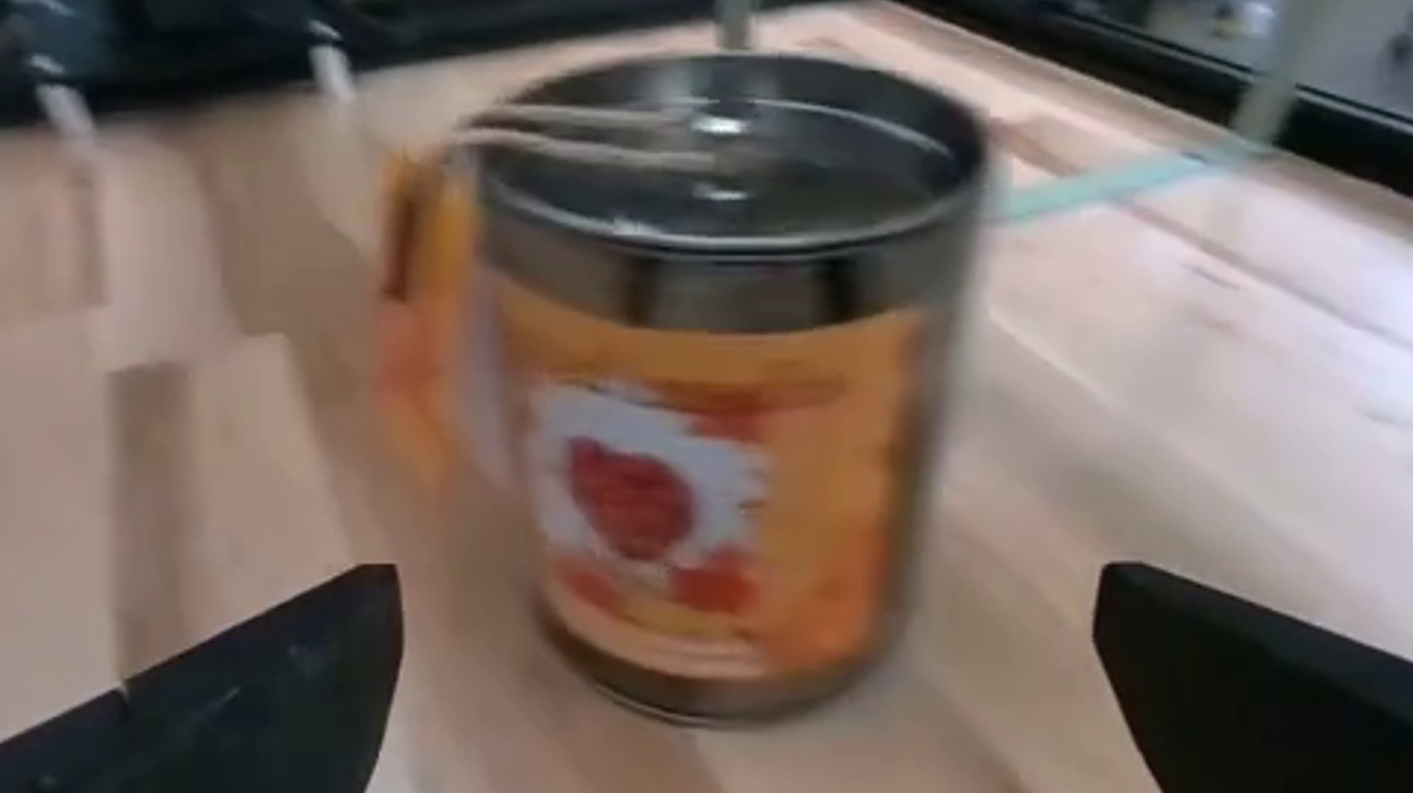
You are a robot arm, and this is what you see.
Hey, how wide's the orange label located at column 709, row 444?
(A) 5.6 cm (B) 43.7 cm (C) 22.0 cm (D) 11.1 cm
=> A
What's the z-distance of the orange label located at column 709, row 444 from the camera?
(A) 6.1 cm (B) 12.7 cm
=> B
